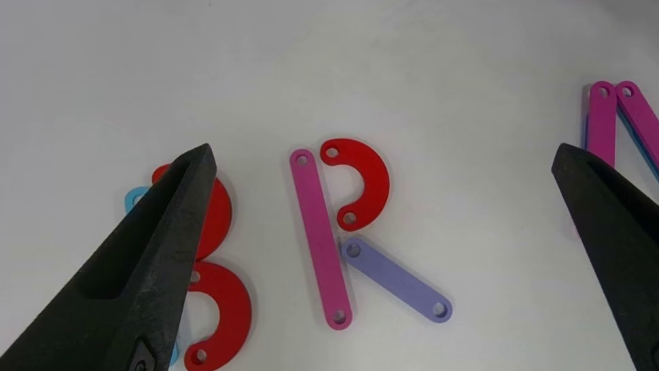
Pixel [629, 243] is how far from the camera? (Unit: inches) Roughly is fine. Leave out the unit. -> 3
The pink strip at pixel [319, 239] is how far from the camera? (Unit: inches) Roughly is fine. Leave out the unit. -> 12
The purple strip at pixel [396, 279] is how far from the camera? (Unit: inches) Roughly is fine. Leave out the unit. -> 12
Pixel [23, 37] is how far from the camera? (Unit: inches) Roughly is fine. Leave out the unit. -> 14
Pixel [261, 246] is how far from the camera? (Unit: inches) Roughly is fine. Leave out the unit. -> 12
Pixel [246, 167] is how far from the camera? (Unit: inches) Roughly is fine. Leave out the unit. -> 13
